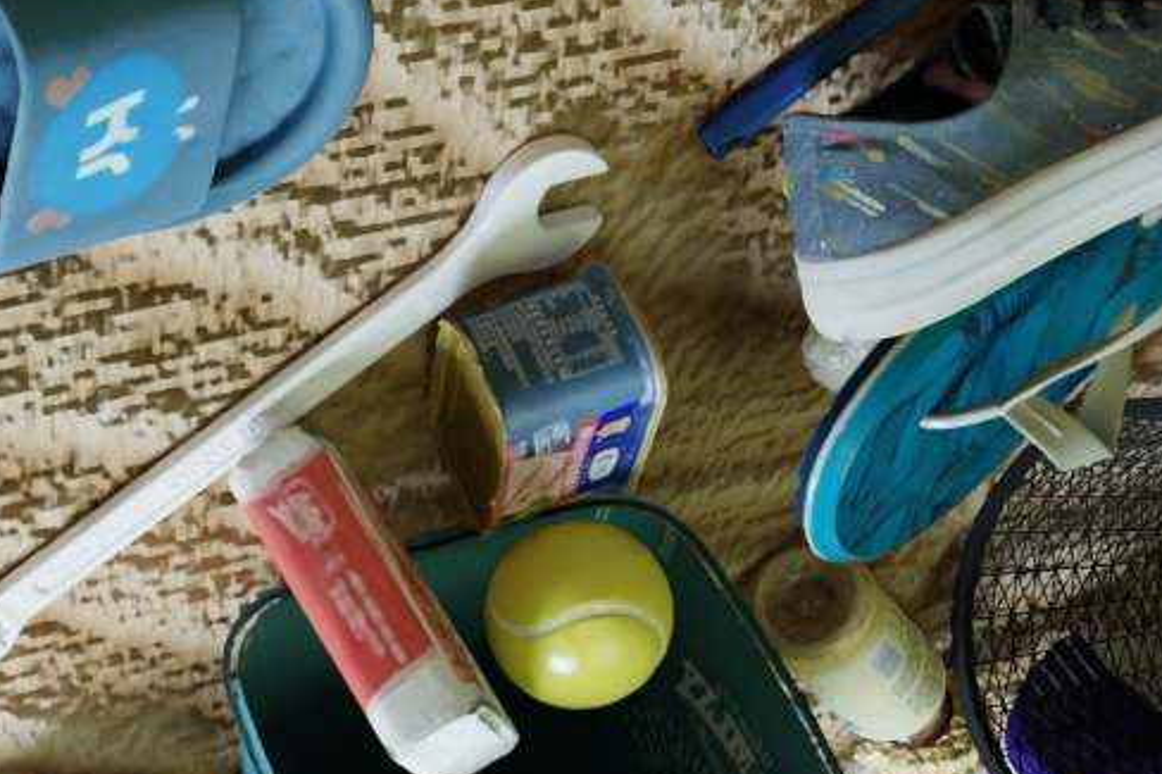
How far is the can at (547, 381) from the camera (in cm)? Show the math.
Opposite edges: (437, 441), (658, 359)
True size ≈ 7.8 cm
Size in the image = √((658 − 437)² + (441 − 359)²) = 236 px
Focal length ≈ 2180 px
Depth = focal length × true size ÷ size in the image = 2180 × 7.8 ÷ 236 = 72.1 cm
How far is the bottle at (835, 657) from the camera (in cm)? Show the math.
Opposite edges: (766, 556), (932, 741)
True size ≈ 11.2 cm
Size in the image = √((932 − 766)² + (741 − 556)²) = 249 px
Depth = focal length × true size ÷ size in the image = 2180 × 11.2 ÷ 249 = 98.1 cm
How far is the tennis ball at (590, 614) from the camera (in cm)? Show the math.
Opposite edges: (578, 518), (578, 710)
True size ≈ 6.6 cm
Size in the image = 710 − 518 = 192 px
Depth = focal length × true size ÷ size in the image = 2180 × 6.6 ÷ 192 = 74.9 cm
